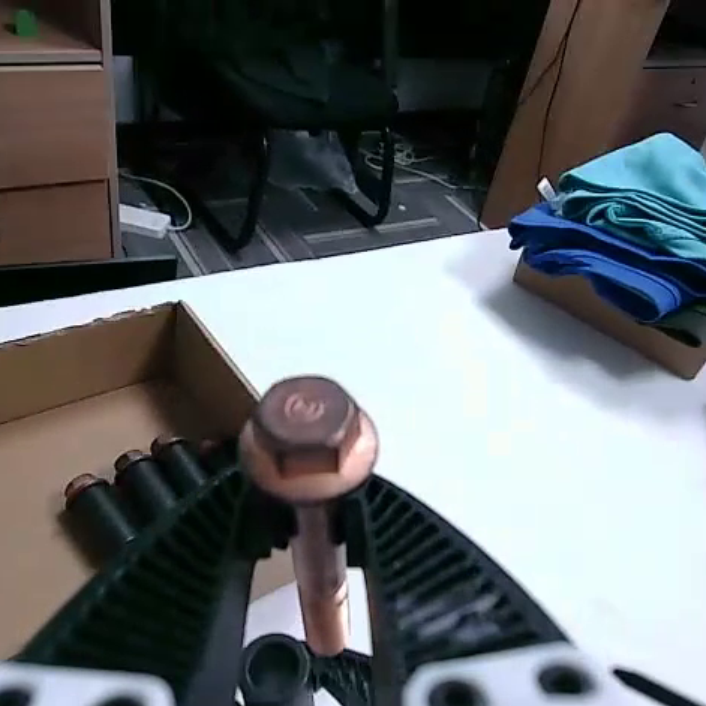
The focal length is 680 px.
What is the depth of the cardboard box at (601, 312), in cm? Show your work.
True size ≈ 13.8 cm
Endpoints: (516, 270), (704, 363)
Size in the image = sqrt((704 - 516)^2 + (363 - 270)^2) = 210 px
Distance from the camera = focal length * true size / size in the image = 680 * 13.8 / 210 = 44.7 cm
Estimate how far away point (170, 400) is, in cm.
36.4
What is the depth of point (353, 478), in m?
0.112
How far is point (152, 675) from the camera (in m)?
0.079
